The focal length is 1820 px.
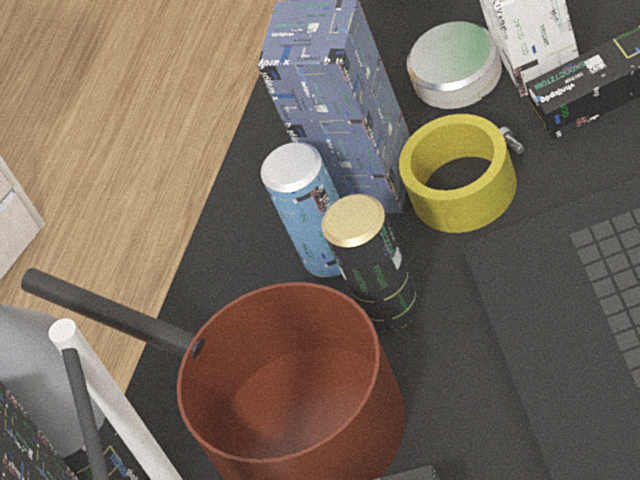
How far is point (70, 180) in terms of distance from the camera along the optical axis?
9.563 feet

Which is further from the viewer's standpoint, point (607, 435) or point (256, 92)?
point (256, 92)

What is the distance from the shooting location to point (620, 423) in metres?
1.44

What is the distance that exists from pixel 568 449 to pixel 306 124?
1.178 ft

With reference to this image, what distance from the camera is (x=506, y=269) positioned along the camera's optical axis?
61.50 inches

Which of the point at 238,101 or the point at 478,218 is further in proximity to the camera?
the point at 238,101

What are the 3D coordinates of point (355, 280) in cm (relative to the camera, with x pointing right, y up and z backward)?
(2.9, -3.4, -151.3)

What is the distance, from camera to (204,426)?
1.52m

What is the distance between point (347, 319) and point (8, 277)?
1403mm

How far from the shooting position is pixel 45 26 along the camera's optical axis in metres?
3.15

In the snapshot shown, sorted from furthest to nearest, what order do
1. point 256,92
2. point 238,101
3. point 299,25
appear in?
point 238,101 → point 256,92 → point 299,25

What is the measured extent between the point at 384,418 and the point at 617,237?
263 millimetres

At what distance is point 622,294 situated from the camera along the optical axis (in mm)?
1513

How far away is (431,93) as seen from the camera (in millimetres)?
1689

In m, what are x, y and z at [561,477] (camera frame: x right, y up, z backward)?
(0.189, -0.186, -1.428)

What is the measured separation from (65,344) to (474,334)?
0.49m

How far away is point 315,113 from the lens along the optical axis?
155.1 centimetres
